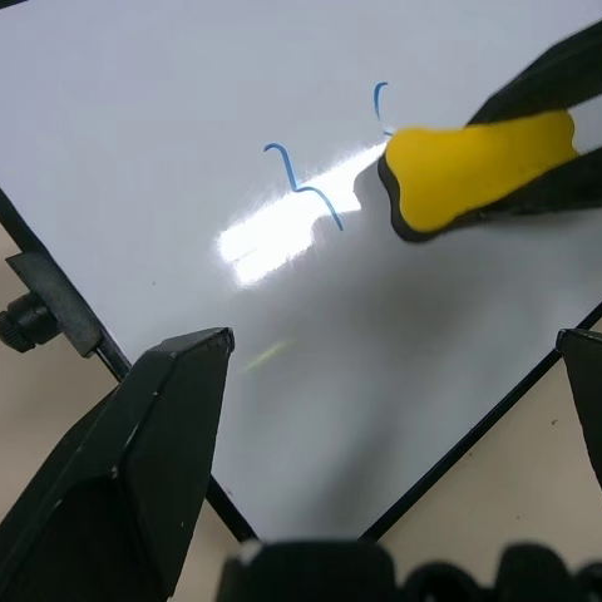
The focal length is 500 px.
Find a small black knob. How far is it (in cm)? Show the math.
Position in the image: (26, 325)
Edge pixels: (11, 304), (37, 342)
Size in the image = sqrt((37 - 11)^2 + (342 - 304)^2) = 46 px
Actual size ≈ 1.2 cm
Distance from the camera = focal length * actual size / size in the image = 500 * 1.2 / 46 = 13.0 cm
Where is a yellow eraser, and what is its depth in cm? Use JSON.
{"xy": [448, 174], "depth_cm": 15.8}
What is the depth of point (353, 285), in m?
0.168
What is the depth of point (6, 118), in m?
0.140
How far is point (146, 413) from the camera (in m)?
0.065
